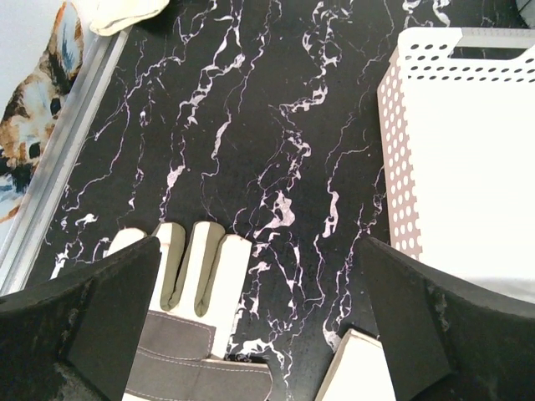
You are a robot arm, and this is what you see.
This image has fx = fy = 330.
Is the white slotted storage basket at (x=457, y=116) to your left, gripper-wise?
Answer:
no
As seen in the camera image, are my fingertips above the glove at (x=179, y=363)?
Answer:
yes
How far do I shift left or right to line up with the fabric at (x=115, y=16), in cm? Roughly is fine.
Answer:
19 cm left
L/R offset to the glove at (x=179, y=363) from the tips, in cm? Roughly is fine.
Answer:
8 cm left
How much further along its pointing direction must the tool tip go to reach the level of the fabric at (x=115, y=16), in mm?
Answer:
about 369 mm
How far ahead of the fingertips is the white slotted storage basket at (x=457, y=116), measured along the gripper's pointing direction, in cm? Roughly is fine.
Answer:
about 25 cm
